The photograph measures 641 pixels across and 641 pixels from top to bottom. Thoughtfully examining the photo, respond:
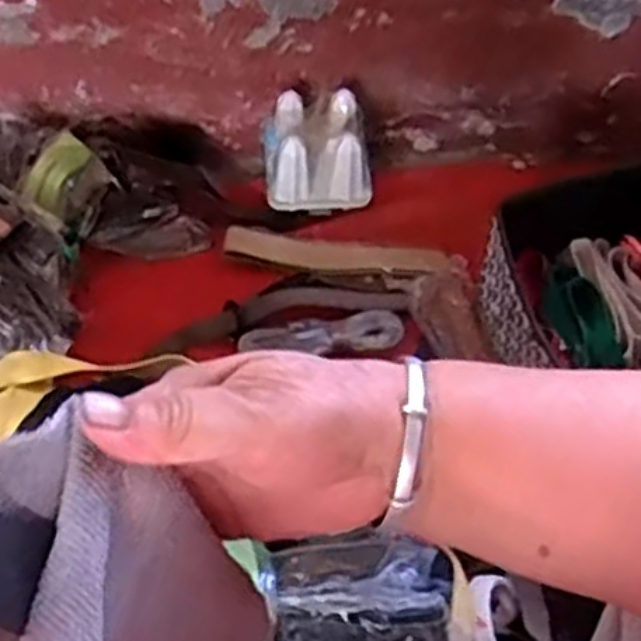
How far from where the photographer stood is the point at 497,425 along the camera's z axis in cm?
32.1

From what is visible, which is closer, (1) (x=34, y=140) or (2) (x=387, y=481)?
(2) (x=387, y=481)

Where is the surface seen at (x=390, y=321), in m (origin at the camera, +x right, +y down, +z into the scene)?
(0.077, 0.001, 1.018)

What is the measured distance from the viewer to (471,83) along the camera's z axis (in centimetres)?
114.3

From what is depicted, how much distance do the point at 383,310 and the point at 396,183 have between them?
206 mm

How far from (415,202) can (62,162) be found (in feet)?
1.399

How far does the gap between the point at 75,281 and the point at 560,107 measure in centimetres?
63.6

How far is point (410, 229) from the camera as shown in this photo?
3.763ft

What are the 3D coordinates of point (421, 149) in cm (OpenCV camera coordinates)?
(13.2, -22.4, 121.8)

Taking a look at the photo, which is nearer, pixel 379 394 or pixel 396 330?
pixel 379 394

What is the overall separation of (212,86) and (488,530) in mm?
874

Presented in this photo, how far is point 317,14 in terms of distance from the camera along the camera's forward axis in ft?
3.432

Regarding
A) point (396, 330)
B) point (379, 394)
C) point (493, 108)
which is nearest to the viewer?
point (379, 394)

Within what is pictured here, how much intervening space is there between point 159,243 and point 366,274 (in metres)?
0.246

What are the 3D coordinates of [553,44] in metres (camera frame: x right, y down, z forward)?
(0.276, -0.328, 1.102)

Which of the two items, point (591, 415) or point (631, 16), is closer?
point (591, 415)

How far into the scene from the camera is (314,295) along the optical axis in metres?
1.054

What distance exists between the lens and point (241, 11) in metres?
1.033

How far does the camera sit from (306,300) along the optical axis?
3.423 feet

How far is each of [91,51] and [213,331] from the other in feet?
1.173

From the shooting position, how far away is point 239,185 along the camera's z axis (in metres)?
1.167

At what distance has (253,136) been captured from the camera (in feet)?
3.838

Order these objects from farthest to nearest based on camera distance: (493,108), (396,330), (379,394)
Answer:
(493,108) > (396,330) > (379,394)
